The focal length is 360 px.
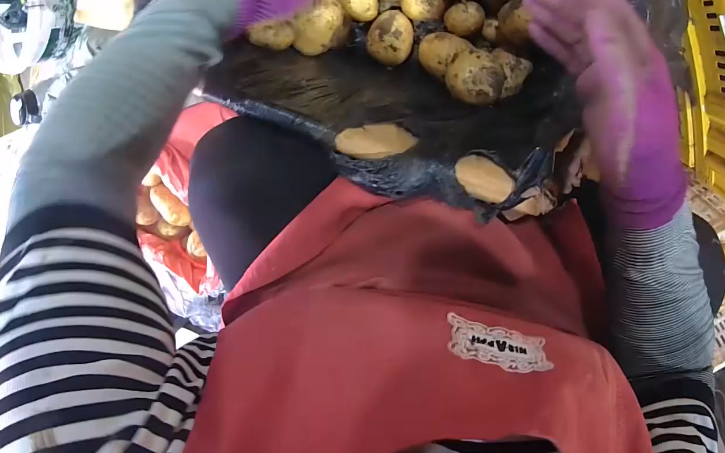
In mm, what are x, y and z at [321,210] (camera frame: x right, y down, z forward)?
(-36, -14, 312)

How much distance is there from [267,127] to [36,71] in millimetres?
1127

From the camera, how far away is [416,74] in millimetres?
574

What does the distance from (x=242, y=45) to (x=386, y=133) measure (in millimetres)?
299

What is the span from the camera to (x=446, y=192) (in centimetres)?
30.9

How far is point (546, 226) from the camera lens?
14.79 inches

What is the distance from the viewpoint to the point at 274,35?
1.452 ft

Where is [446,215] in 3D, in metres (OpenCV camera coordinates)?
(0.085, -0.010, 0.358)

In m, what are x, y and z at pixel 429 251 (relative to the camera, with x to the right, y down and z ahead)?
(0.063, 0.024, 0.332)

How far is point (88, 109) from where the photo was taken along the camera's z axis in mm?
172

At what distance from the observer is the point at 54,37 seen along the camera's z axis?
55.1cm

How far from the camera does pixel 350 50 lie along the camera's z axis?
1.980ft

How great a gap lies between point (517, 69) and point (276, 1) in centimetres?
38.2

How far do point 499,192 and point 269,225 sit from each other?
220mm

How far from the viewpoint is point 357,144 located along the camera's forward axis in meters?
0.31

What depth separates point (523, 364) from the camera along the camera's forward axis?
0.532 feet

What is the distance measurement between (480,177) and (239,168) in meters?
0.22
